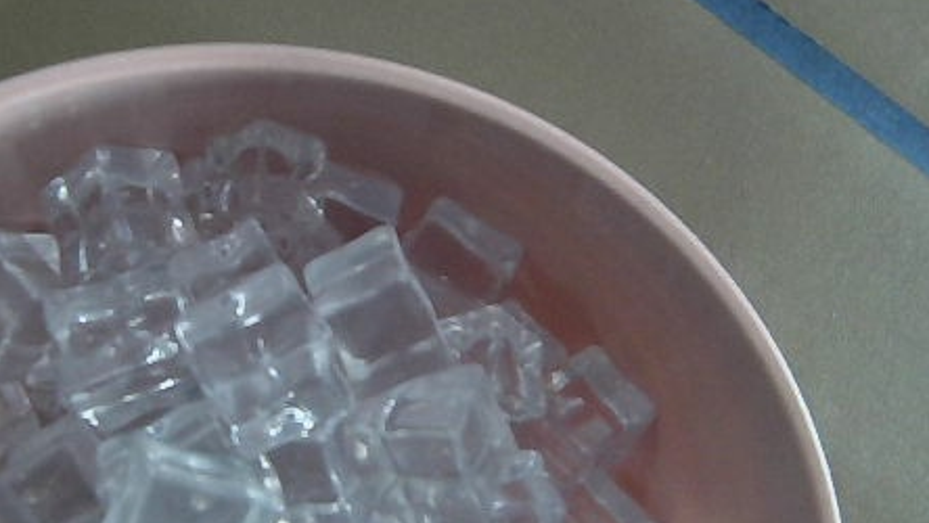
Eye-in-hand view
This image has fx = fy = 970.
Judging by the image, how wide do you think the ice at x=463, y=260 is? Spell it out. one inch
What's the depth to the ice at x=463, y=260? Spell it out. eight inches
